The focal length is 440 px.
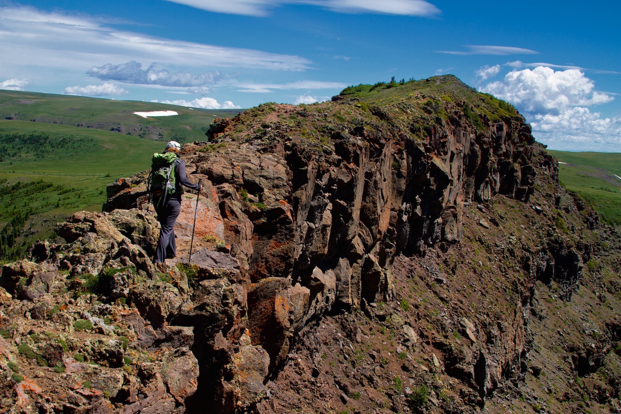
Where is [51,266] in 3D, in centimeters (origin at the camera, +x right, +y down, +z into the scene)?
(-569, 131, 972)

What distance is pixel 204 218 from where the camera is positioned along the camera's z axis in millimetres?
14562

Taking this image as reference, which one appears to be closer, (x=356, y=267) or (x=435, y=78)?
(x=356, y=267)

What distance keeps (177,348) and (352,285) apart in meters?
20.5

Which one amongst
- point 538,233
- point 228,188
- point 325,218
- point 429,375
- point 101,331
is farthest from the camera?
point 538,233

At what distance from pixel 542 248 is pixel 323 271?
137 feet

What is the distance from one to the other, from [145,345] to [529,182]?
220 ft

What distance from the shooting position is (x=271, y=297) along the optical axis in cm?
1592

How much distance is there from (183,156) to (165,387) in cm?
1283

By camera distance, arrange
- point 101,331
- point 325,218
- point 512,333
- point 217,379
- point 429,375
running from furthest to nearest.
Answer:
point 512,333, point 429,375, point 325,218, point 217,379, point 101,331

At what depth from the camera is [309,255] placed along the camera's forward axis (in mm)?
22219

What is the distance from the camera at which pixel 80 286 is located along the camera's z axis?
9.48 m

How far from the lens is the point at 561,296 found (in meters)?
57.8

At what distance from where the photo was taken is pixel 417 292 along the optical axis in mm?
37250

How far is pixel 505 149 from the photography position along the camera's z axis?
61.9 meters

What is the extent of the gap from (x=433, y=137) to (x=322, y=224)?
22.0 m

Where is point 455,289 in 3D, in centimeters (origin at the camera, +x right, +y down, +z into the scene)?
(1346, 766, 4116)

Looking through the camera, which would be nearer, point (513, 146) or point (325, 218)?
point (325, 218)

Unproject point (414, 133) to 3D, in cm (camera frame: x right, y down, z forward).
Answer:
(902, -638, 3825)

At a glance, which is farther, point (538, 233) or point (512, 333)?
point (538, 233)

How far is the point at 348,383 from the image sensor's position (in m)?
23.9

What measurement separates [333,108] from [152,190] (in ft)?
69.2

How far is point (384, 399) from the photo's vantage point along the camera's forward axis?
81.1ft
